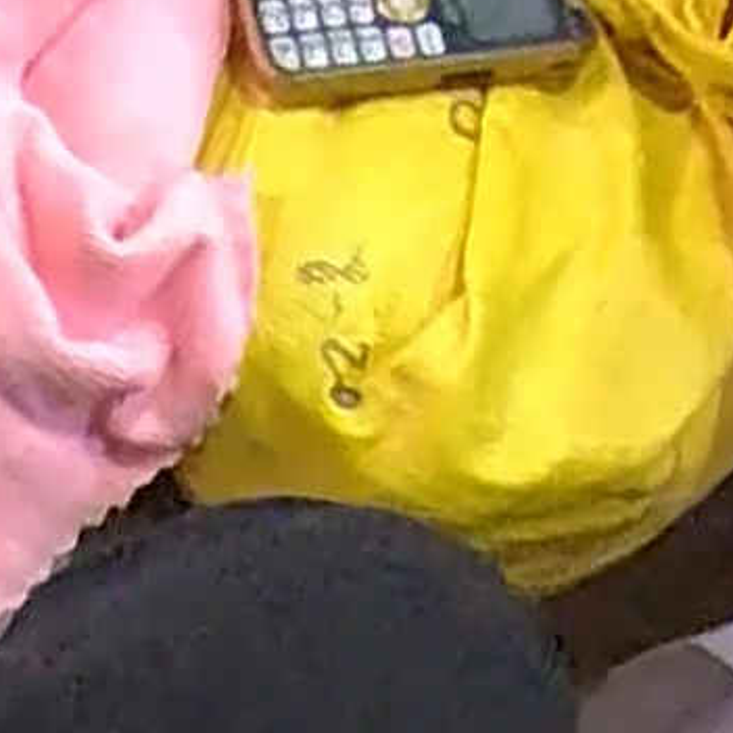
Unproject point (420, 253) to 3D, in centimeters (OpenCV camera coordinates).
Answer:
(1.8, -3.7, 50.6)

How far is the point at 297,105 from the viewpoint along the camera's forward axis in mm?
532

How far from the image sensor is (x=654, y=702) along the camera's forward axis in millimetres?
612

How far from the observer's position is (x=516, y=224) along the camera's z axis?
0.518 metres

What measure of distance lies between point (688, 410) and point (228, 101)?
18.9 cm

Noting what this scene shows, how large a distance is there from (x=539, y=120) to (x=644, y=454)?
0.134m

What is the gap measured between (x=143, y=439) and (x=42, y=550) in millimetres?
52

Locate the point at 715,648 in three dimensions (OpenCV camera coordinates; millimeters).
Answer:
(124, 99, 556)

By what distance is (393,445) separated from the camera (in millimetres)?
499

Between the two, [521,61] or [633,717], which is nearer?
[521,61]

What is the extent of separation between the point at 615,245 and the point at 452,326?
0.251 ft

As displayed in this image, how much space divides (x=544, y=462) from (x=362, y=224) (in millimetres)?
99

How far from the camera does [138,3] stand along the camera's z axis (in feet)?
1.704

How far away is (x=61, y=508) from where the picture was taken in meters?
0.529

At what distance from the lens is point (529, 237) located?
51.7 cm

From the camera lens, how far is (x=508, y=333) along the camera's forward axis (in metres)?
0.498

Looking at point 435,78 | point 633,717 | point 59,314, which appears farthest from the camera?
point 633,717

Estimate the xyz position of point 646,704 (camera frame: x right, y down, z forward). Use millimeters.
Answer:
(109, 131, 614)

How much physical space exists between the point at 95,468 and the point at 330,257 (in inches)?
4.25

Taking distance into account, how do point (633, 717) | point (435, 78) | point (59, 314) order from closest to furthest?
point (59, 314), point (435, 78), point (633, 717)

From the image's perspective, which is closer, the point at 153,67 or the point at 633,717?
the point at 153,67

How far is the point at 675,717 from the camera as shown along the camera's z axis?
2.007ft

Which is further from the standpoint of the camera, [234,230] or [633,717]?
[633,717]
